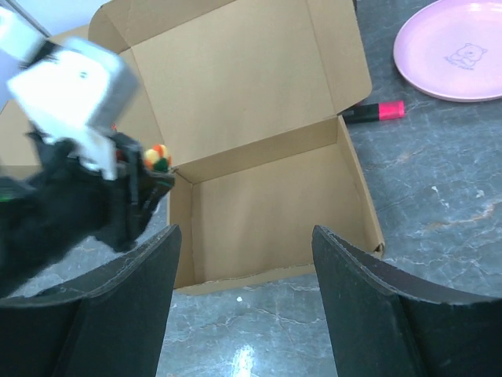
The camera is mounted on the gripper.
Operator: To approach the black-and-pink marker at (387, 110) from its side facing toward the gripper, should you come in from the left or right, in the camera's view?
Robot: Left
Operator: Between the black-and-pink marker at (387, 110) and the image centre, which has the larger pixel x-coordinate, the object or the centre?
Robot: The object
